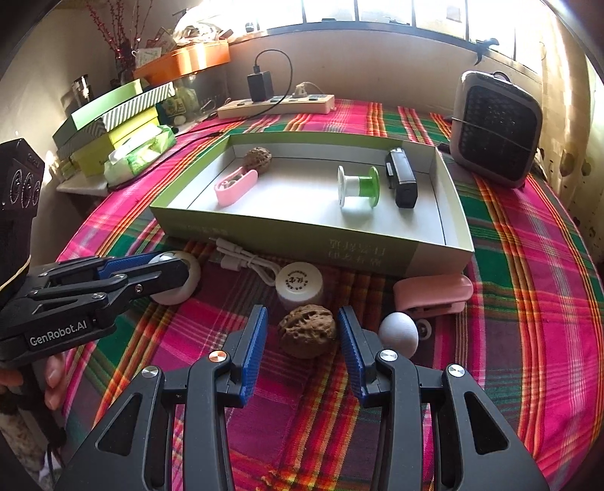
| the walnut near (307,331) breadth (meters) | 0.027 |
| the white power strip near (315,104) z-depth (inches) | 14.6 |
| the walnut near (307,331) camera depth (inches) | 4.1 |
